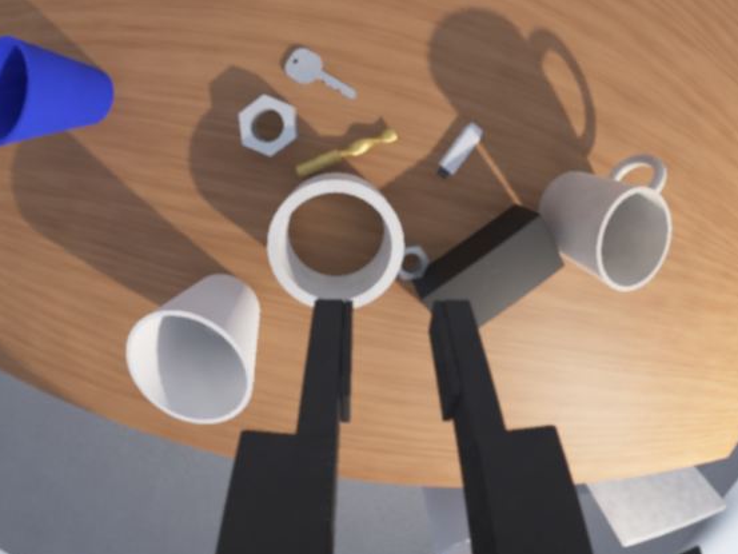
Prompt: Compare the depth of the key @ (312, 71) and the cup @ (196, 353). Which is farther?
Response: The cup.

Prompt: Quick one: the plug @ (459, 150) nearer the lens than point (266, 307)? Yes or no?
Response: Yes.

Prompt: depth from camera for the block @ (494, 264)
In cm, please.
Response: 27.4 cm.

Prompt: Tell which is farther away: point (94, 314) or point (118, 0).
Response: Point (94, 314).

Prompt: How far into the scene is point (310, 187), counting from the camera? In cm, please.
Response: 24.2 cm.

Prompt: Say the depth of point (721, 68). In cm, please.
Response: 26.5 cm.

Prompt: depth from camera for the nut @ (418, 267)
In cm, please.
Response: 30.8 cm.

Prompt: If I'm looking through this camera, how far away is point (295, 102)? In cm, please.
Response: 26.4 cm.

